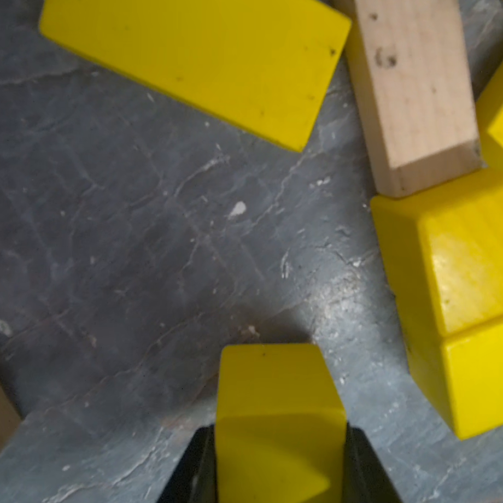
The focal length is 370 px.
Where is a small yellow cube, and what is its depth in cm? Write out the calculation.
Position in the image: (280, 426)
Edge pixels: (215, 438), (345, 432)
Size in pixels = sqrt((345 - 215)^2 + (438 - 432)^2) = 130 px
Actual size: about 3.0 cm
Distance from the camera = focal length * actual size / size in pixels = 370 * 3.0 / 130 = 8.5 cm
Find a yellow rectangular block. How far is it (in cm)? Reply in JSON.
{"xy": [160, 5], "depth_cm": 7.7}
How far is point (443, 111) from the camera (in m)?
0.090
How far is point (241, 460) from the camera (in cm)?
8.2
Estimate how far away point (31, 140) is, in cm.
9.0
